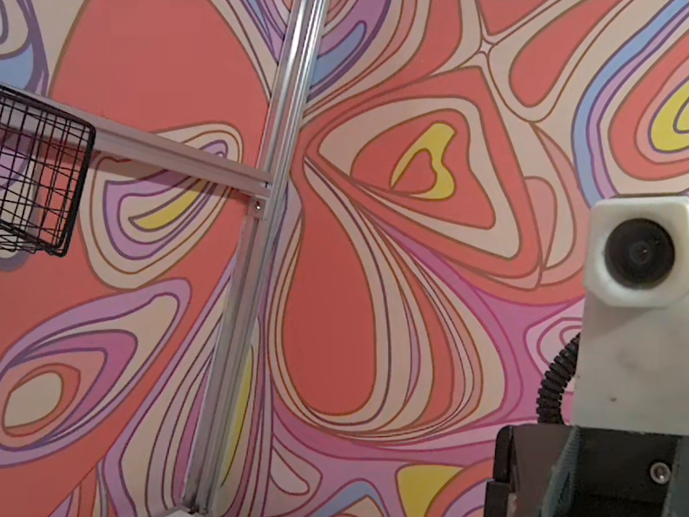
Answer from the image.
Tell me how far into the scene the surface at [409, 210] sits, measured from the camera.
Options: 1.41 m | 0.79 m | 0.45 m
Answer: 0.79 m
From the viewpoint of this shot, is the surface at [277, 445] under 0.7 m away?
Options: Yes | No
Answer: No
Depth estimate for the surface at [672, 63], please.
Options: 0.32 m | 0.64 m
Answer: 0.64 m
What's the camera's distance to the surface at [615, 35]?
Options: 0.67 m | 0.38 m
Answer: 0.67 m
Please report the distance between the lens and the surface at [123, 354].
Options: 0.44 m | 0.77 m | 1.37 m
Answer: 0.77 m
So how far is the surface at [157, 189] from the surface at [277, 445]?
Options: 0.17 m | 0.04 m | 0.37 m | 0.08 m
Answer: 0.37 m
